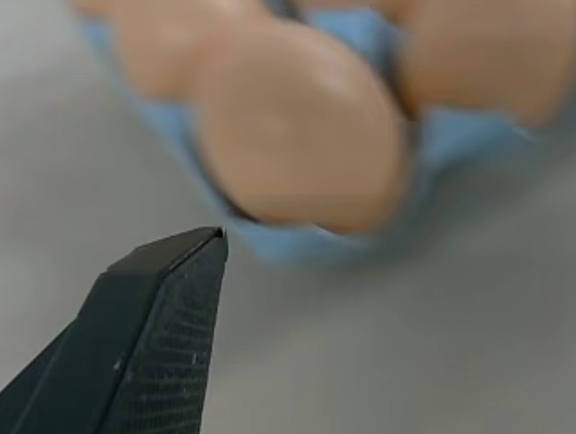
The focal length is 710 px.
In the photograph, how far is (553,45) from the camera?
5.65 inches

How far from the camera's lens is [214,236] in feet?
0.329

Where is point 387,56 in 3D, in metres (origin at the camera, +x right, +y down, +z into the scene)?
(0.024, -0.038, 0.165)

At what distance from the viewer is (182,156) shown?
0.166 m

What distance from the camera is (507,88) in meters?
0.146

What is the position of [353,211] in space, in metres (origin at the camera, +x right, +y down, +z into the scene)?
(0.013, -0.001, 0.140)

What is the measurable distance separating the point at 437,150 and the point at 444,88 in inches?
0.57

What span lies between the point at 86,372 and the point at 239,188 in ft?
0.267

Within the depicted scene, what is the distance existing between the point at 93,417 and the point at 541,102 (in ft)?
0.387

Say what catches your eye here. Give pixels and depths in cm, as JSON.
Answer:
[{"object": "light blue egg carton", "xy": [468, 138], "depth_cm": 14.7}]

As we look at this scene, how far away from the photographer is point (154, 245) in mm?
93

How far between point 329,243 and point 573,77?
65 millimetres

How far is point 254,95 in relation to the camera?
0.140 m

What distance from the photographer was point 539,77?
0.475 feet

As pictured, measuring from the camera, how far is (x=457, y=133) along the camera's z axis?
0.481 feet
